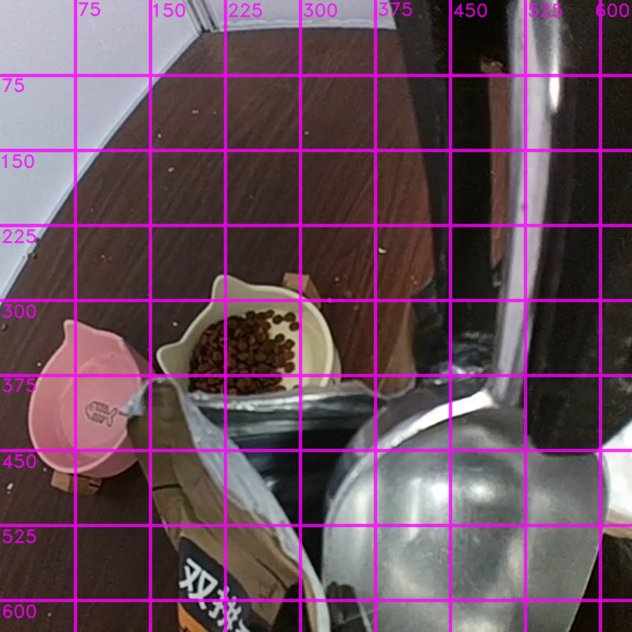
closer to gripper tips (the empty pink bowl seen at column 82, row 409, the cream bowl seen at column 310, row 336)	cream bowl
